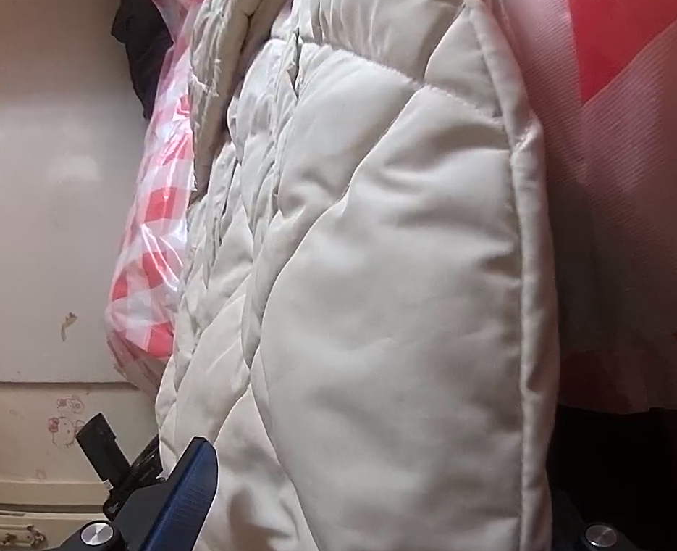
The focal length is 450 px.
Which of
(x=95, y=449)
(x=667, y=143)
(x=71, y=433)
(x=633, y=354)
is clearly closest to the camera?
(x=667, y=143)

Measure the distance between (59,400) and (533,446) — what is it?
110.9cm

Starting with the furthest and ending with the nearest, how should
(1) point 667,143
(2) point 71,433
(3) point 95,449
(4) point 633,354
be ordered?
(2) point 71,433, (3) point 95,449, (4) point 633,354, (1) point 667,143

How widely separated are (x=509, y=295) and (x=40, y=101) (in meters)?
1.40

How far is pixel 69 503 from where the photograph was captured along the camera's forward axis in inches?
32.56

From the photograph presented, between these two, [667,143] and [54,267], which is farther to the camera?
[54,267]

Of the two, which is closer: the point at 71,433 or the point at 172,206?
the point at 172,206

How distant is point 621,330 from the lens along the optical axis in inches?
4.25

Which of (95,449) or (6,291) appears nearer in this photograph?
(95,449)

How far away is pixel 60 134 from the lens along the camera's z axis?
1.03m

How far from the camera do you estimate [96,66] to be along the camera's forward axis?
1104 millimetres

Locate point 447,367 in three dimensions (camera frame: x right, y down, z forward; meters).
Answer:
(0.020, 0.017, 0.081)

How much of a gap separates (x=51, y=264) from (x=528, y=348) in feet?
3.79

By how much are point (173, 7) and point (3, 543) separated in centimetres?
133.6

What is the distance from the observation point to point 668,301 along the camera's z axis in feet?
0.29

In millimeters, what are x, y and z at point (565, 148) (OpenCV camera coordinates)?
(54, -32, 95)

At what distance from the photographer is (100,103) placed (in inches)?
42.84

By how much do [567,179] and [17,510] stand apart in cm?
120.8

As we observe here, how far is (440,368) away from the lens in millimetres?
81

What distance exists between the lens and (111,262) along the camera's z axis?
3.329 feet

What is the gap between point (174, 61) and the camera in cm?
90.3

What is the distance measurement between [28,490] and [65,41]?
1295mm

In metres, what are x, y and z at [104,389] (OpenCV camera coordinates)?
(-0.562, 0.258, 0.940)
